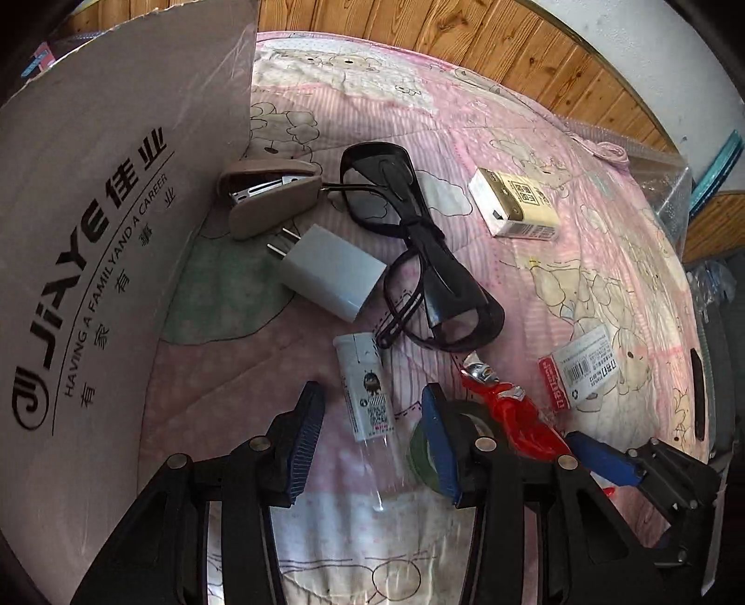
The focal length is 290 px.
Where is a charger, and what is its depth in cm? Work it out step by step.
Pixel: (327, 270)
Opposite edges: (290, 248), (368, 294)
Size in the image = √((368 − 290)² + (294 − 248)²) = 91 px
Real size ≈ 4.2 cm
Depth = focal length × real size ÷ size in the image = 290 × 4.2 ÷ 91 = 13.4 cm
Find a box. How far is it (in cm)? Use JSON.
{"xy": [513, 206], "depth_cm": 17.7}
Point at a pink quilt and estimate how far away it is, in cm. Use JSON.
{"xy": [241, 345], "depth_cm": 12.1}
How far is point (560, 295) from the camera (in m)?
0.19
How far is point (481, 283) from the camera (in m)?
0.17
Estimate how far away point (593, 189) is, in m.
0.33
